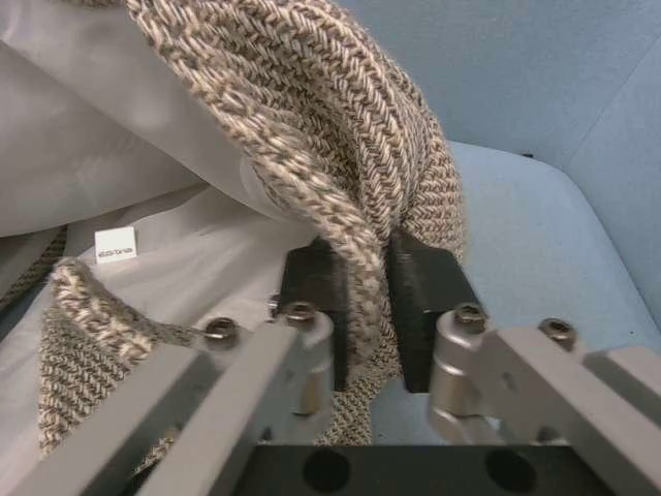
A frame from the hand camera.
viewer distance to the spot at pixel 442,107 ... 46 centimetres
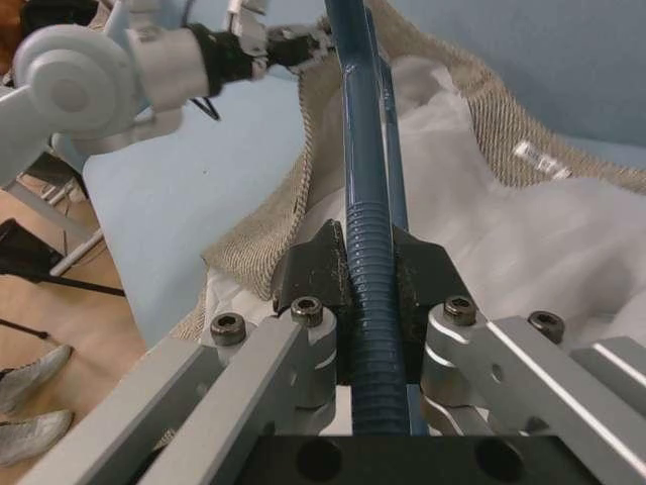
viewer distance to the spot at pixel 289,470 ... 7 centimetres
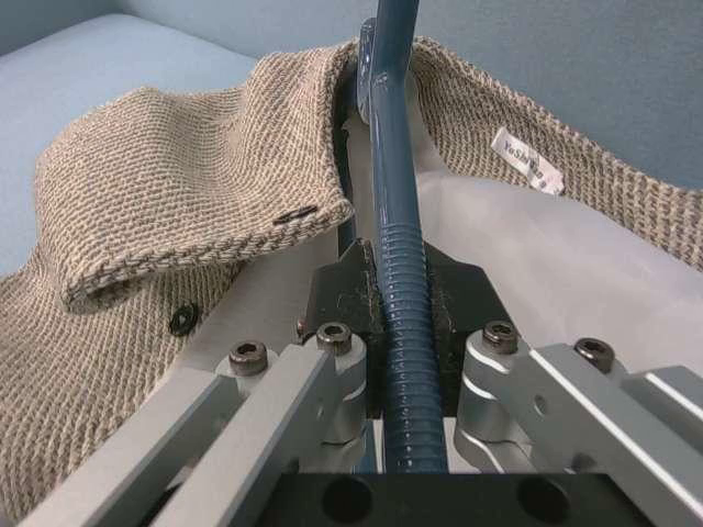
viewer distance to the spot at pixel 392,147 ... 19 centimetres
